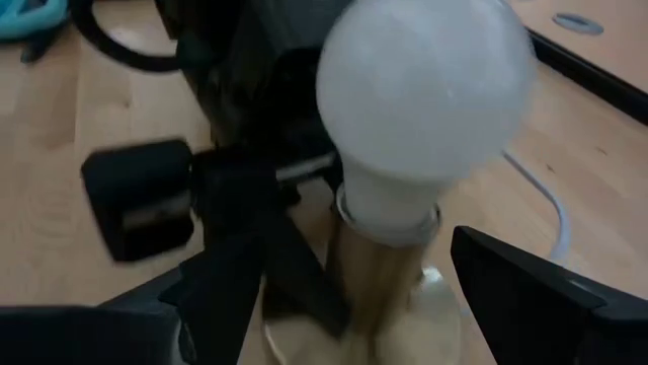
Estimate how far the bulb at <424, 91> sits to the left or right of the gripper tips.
Right by 1.2 centimetres
